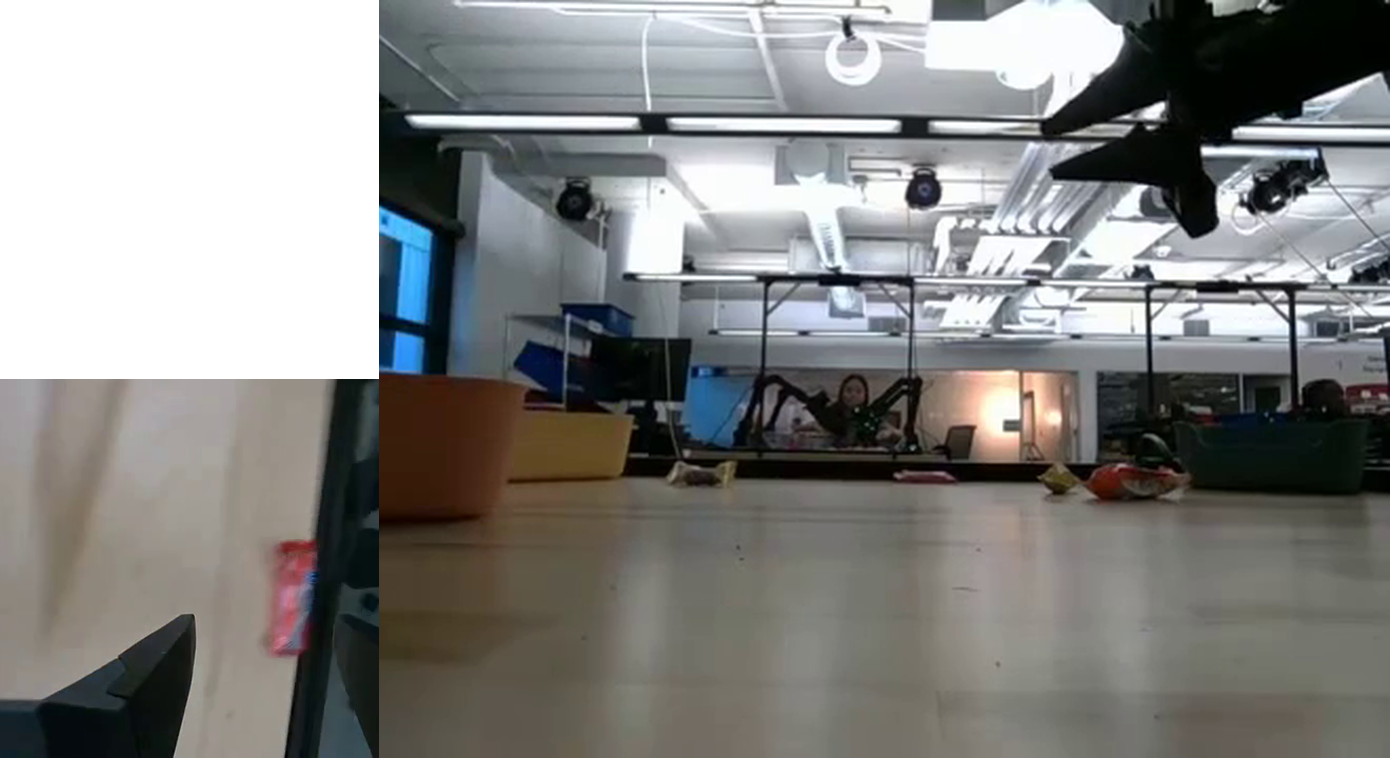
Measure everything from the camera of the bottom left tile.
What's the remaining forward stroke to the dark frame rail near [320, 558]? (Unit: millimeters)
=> Around 85 mm forward.
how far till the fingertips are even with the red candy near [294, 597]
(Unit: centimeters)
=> Still 7.5 cm.
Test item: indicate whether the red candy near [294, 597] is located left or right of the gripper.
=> Going by the photo, right.
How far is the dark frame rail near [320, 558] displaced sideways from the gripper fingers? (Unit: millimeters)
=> I'd say 35 mm to the right.
